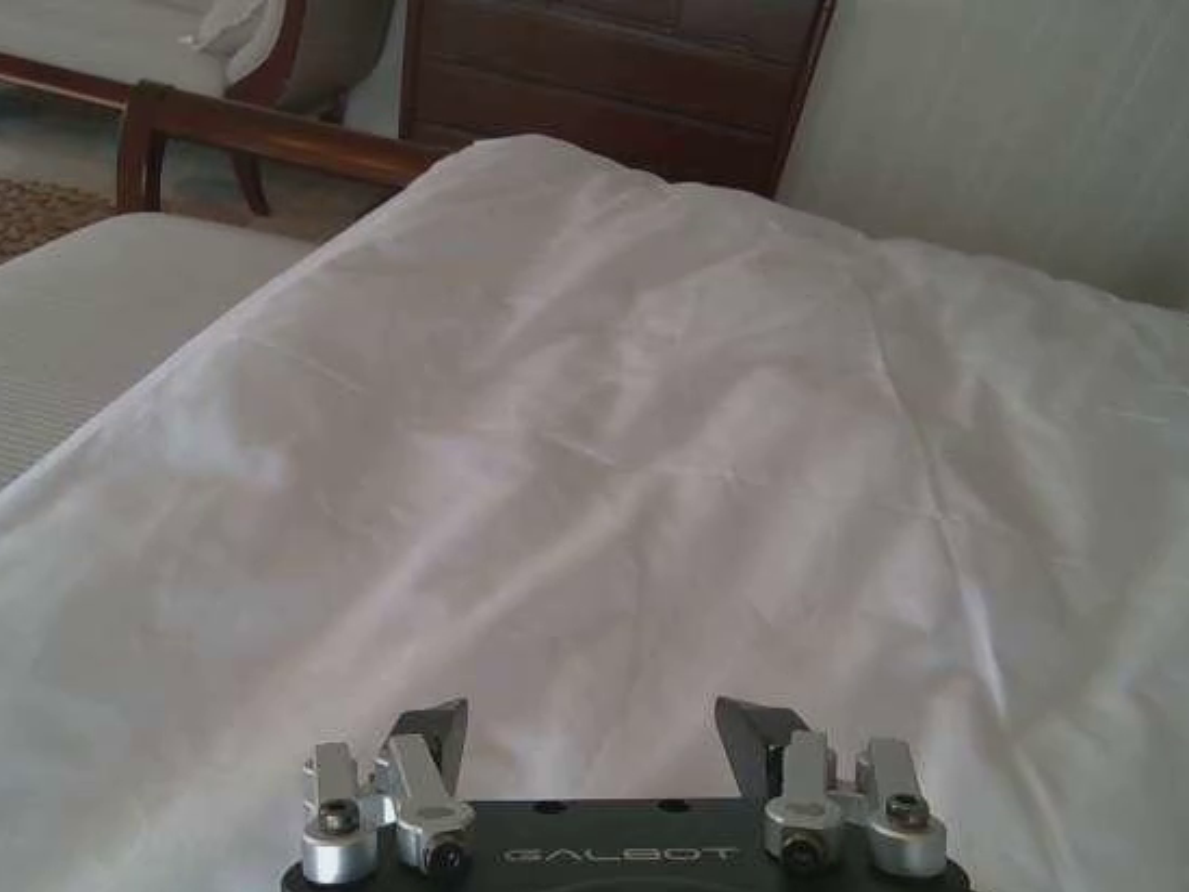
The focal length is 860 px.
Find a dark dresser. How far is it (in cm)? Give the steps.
Pixel: (678, 87)
Opposite edges: (403, 97), (804, 97)
Size in pixels = 804 - 403 = 401 px
True size: about 114.5 cm
Depth = focal length * true size / size in pixels = 860 * 114.5 / 401 = 245.6 cm
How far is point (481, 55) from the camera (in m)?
2.40
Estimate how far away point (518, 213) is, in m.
0.87
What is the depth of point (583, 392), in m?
0.59
